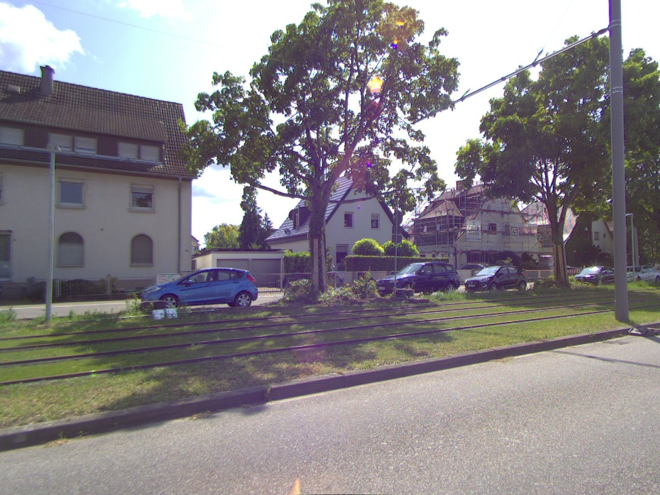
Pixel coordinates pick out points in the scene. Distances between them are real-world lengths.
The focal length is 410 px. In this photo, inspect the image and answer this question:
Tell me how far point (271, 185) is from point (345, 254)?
11788mm

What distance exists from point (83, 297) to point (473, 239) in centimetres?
3353

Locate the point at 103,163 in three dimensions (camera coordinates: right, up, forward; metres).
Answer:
(-12.20, 4.36, 22.52)

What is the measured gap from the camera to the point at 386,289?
56.5ft

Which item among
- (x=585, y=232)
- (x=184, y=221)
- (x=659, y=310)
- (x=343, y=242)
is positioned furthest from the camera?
(x=585, y=232)

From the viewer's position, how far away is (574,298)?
15.8 metres

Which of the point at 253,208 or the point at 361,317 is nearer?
the point at 361,317

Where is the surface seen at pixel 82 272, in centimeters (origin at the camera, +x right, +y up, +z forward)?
(-1313, -128, 2219)

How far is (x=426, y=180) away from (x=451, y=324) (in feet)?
33.8

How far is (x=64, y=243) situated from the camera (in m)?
22.1

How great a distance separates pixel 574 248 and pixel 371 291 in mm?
42794

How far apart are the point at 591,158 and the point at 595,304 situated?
11753 millimetres

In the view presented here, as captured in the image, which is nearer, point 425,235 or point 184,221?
point 184,221

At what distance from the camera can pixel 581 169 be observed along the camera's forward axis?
22.2 metres

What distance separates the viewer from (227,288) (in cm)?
1455

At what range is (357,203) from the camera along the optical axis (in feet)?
110

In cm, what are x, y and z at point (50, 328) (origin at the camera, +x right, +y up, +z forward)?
(-655, -184, 981)

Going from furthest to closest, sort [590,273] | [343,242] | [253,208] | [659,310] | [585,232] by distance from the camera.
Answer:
1. [253,208]
2. [585,232]
3. [343,242]
4. [590,273]
5. [659,310]

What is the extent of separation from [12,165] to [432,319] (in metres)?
21.9

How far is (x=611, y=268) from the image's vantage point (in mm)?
10267

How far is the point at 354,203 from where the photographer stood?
3353 cm

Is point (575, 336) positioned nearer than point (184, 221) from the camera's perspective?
Yes

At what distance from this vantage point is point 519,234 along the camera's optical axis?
139 ft
